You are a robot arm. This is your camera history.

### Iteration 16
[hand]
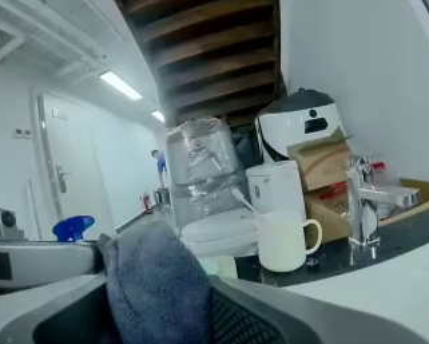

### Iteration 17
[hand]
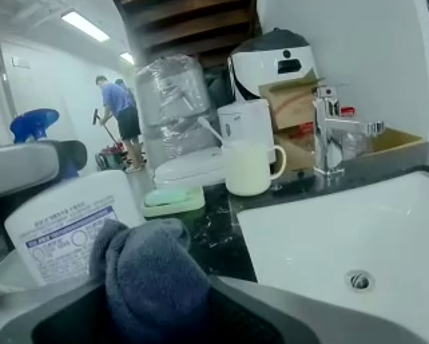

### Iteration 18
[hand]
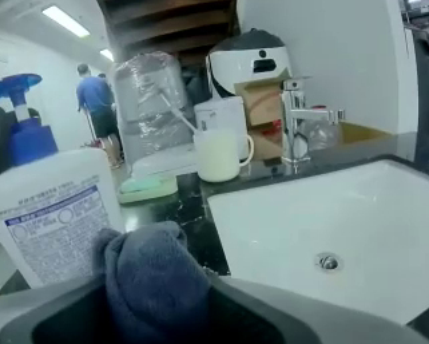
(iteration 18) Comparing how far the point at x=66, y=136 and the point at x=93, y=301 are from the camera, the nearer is the point at x=93, y=301.
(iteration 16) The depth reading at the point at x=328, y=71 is 4.5 ft.
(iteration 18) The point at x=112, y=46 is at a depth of 5.9 ft.
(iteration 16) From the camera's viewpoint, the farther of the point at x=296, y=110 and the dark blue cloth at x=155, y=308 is the point at x=296, y=110.
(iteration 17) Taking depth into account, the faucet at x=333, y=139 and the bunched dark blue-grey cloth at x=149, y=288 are 1.4 ft apart.
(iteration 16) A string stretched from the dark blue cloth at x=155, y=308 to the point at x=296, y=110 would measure 4.5 ft.
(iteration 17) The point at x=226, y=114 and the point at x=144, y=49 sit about 4.8 ft from each other.
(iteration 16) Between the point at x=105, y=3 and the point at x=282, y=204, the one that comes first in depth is the point at x=282, y=204.
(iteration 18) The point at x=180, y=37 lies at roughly 6.6 ft from the camera.
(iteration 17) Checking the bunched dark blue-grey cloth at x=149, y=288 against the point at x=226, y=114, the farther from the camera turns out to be the point at x=226, y=114.
